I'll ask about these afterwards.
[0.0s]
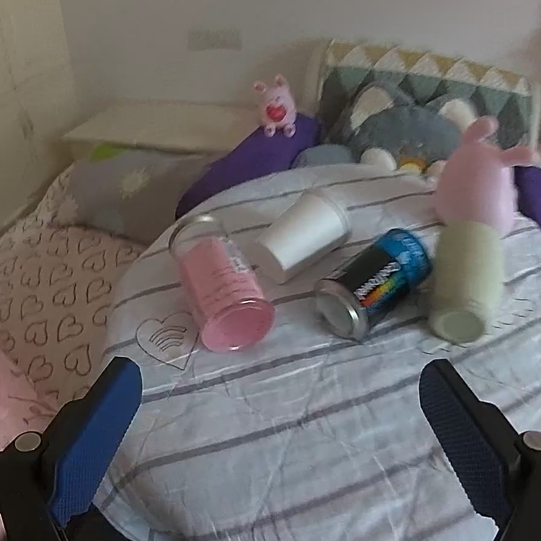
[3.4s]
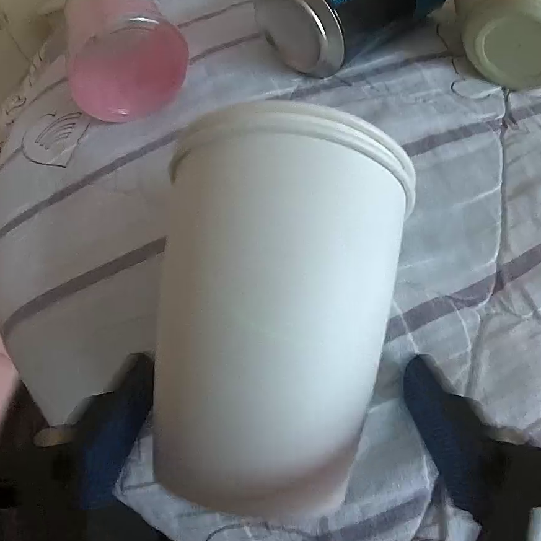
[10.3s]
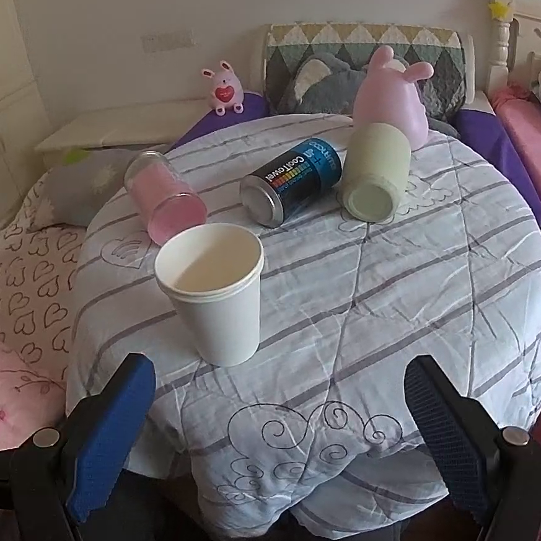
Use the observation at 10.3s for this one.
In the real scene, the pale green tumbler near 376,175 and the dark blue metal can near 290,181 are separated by 3.4 inches, point to point.
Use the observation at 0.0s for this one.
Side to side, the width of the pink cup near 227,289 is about 2.5 inches.
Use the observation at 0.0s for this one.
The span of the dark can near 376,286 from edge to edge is 2.2 inches.
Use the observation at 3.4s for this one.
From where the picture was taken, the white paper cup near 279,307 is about 3.1 inches away.
